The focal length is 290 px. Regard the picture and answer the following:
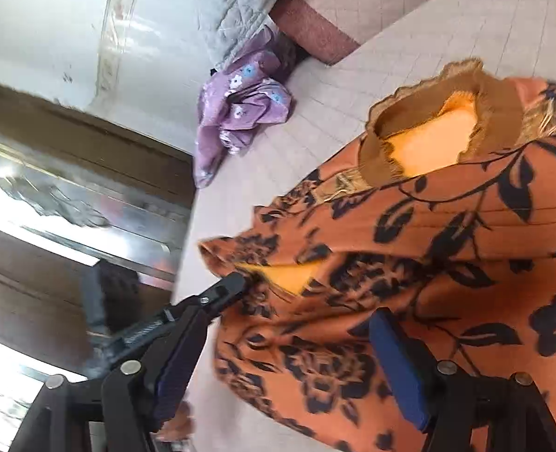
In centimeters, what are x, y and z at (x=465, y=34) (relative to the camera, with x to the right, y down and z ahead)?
(18.0, -18.8, 18.5)

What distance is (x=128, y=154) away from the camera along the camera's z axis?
1.062 m

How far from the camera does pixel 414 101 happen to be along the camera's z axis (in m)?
0.199

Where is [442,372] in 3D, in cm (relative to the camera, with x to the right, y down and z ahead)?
(4.8, 4.3, 6.5)

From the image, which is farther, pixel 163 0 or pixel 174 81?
pixel 174 81

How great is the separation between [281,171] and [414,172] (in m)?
0.237

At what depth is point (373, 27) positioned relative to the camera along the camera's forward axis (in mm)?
346

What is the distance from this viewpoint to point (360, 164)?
248mm

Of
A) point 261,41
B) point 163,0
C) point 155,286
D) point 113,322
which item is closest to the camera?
point 113,322

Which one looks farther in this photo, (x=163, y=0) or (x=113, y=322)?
(x=163, y=0)

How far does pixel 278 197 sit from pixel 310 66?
12.30 inches

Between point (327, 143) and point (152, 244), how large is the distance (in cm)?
92.8

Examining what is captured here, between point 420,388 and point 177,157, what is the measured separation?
1.265 m

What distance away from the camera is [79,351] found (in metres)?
0.773

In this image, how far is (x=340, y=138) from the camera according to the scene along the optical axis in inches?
12.35

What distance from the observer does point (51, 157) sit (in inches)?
34.16

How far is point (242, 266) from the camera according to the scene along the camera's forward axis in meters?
0.260

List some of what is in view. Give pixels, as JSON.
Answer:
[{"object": "dress", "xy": [489, 254]}, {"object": "wooden door", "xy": [24, 207]}]
